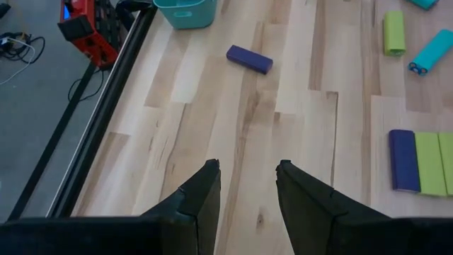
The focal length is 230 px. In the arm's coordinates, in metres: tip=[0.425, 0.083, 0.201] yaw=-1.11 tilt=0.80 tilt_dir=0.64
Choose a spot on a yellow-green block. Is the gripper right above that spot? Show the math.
Yellow-green block: at (433, 187)
Going straight down, the gripper lands at: (266, 211)
Error right in the image: about 0.191 m
Error up in the image: about 0.020 m
Image right, in the arm's axes = (cos(yaw), sin(yaw)) = (cos(-1.11), sin(-1.11)) = (0.445, -0.896)
Image up, in the arm's axes = (-sin(yaw), cos(yaw)) = (0.896, 0.445)
Move = error right * image right + error up * image up = 0.191 * (0.445, -0.896) + 0.020 * (0.896, 0.445) = (0.103, -0.162) m
New position = tip + move = (0.425, 0.083) + (0.103, -0.162) = (0.528, -0.079) m
Distance to move = sqrt(0.103^2 + (-0.162)^2) = 0.192 m
Lined up (within 0.02 m)? 0.192 >= 0.02, so no
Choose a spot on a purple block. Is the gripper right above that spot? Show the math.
Purple block: at (241, 56)
Going straight down, the gripper lands at: (266, 211)
Error right in the image: about -0.022 m
Error up in the image: about 0.240 m
Image right, in the arm's axes = (cos(yaw), sin(yaw)) = (cos(-1.11), sin(-1.11)) = (0.445, -0.896)
Image up, in the arm's axes = (-sin(yaw), cos(yaw)) = (0.896, 0.445)
Move = error right * image right + error up * image up = -0.022 * (0.445, -0.896) + 0.240 * (0.896, 0.445) = (0.205, 0.127) m
New position = tip + move = (0.425, 0.083) + (0.205, 0.127) = (0.630, 0.210) m
Distance to move = sqrt(0.205^2 + 0.127^2) = 0.241 m
Lined up (within 0.02 m)? 0.241 >= 0.02, so no
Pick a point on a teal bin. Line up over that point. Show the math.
Teal bin: at (187, 13)
Going straight down, the gripper lands at: (266, 211)
Error right in the image: about -0.110 m
Error up in the image: about 0.325 m
Image right, in the arm's axes = (cos(yaw), sin(yaw)) = (cos(-1.11), sin(-1.11)) = (0.445, -0.896)
Image up, in the arm's axes = (-sin(yaw), cos(yaw)) = (0.896, 0.445)
Move = error right * image right + error up * image up = -0.110 * (0.445, -0.896) + 0.325 * (0.896, 0.445) = (0.242, 0.243) m
New position = tip + move = (0.425, 0.083) + (0.242, 0.243) = (0.667, 0.326) m
Distance to move = sqrt(0.242^2 + 0.243^2) = 0.343 m
Lined up to begin with (within 0.02 m)? 0.343 >= 0.02, so no
